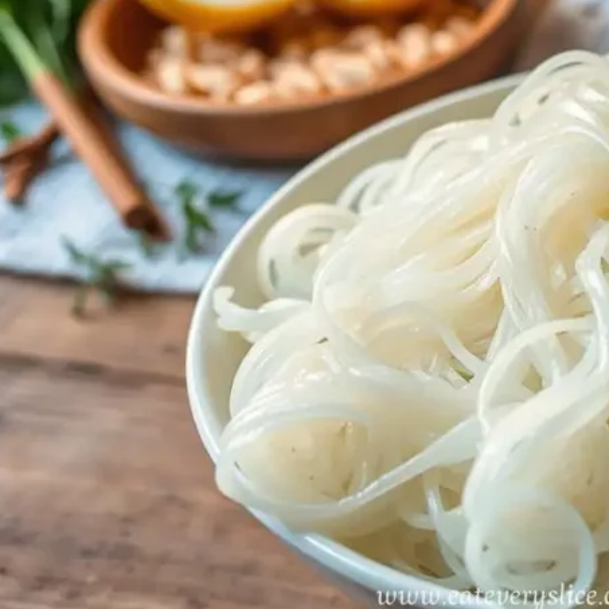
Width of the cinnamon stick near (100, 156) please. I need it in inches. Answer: 0.4 in
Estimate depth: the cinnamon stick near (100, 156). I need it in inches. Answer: 20.7 in
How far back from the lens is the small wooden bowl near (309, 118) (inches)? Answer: 19.6 in
